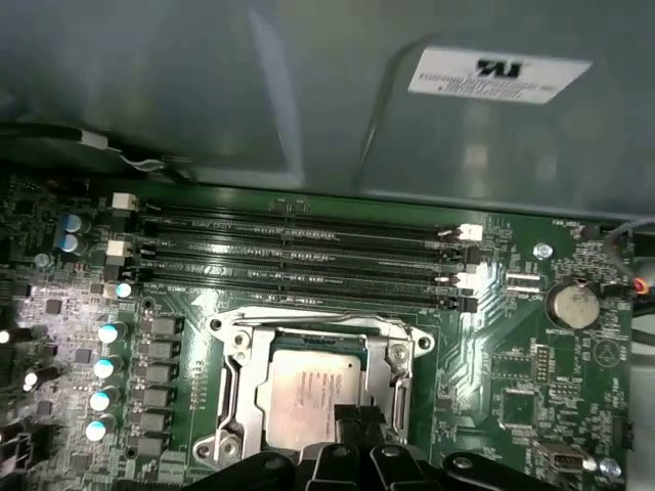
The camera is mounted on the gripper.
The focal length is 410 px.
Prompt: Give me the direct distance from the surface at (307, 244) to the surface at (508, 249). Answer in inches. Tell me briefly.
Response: The distance from the surface at (307, 244) to the surface at (508, 249) is 3.6 inches.

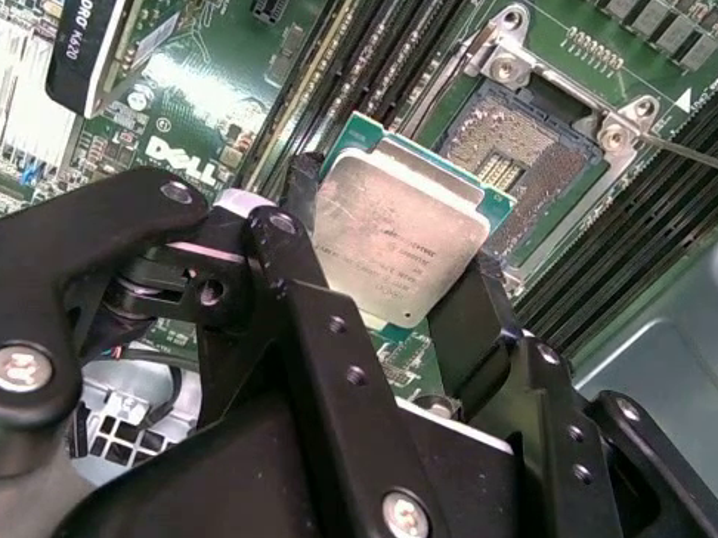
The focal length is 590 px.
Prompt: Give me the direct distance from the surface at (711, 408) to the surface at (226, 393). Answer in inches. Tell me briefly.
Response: The distance from the surface at (711, 408) to the surface at (226, 393) is 7.0 inches.

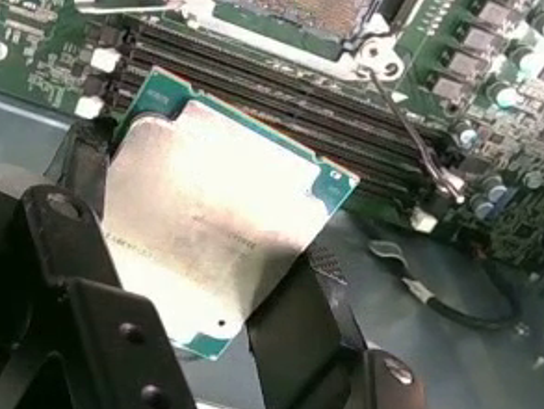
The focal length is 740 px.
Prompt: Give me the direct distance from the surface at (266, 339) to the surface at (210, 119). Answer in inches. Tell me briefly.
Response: The distance from the surface at (266, 339) to the surface at (210, 119) is 1.8 inches.

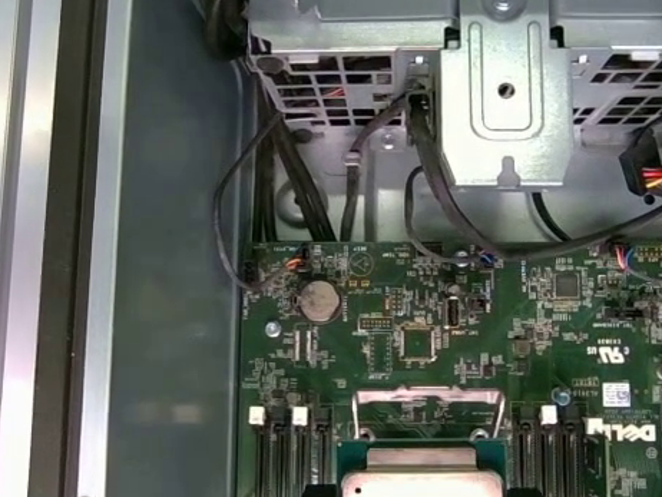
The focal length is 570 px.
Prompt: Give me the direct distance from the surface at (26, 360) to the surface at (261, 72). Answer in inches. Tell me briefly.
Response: The distance from the surface at (26, 360) to the surface at (261, 72) is 8.4 inches.

